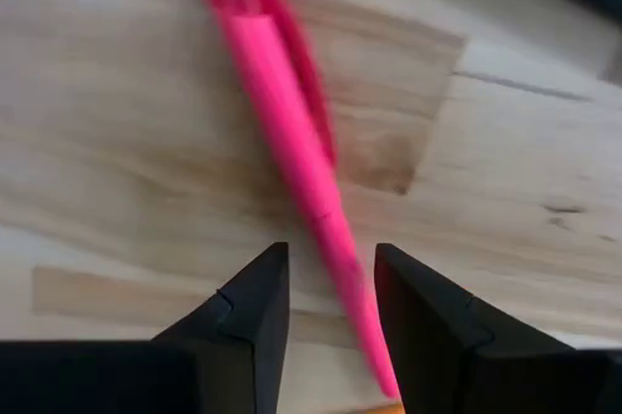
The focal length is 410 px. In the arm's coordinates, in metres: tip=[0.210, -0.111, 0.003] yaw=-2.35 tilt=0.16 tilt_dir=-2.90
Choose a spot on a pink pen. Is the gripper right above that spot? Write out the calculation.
Pink pen: at (264, 38)
Spot straight below the gripper: (334, 256)
Offset right in the picture: about -0.017 m
Offset up in the picture: about 0.057 m
Picture right, in the arm's axes = (cos(yaw), sin(yaw)) = (cos(-2.35), sin(-2.35)) = (-0.703, -0.711)
Picture up, in the arm's axes = (-sin(yaw), cos(yaw)) = (0.711, -0.703)
Move = offset right * picture right + offset up * picture up = -0.017 * (-0.703, -0.711) + 0.057 * (0.711, -0.703) = (0.052, -0.028) m
Goal = tip + move = (0.210, -0.111) + (0.052, -0.028) = (0.262, -0.139) m
Distance to move = sqrt(0.052^2 + (-0.028)^2) = 0.059 m
Lined up (within 0.02 m)? 0.059 >= 0.02, so no
